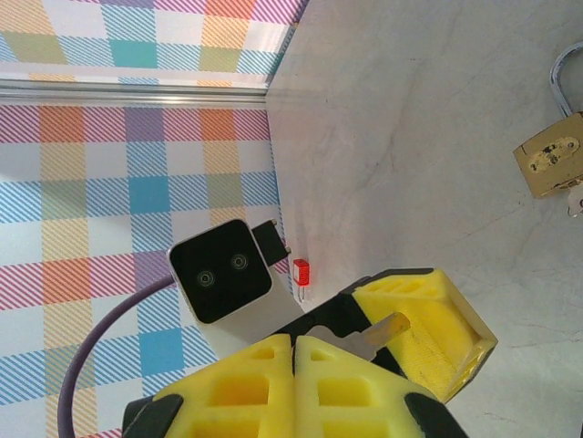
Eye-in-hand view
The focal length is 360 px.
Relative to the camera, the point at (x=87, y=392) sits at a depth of 70.8 centimetres.
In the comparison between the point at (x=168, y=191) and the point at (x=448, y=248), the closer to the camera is the point at (x=448, y=248).
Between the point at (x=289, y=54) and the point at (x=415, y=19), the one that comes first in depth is the point at (x=415, y=19).
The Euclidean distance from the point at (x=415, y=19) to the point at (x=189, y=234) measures 63.5 centimetres.
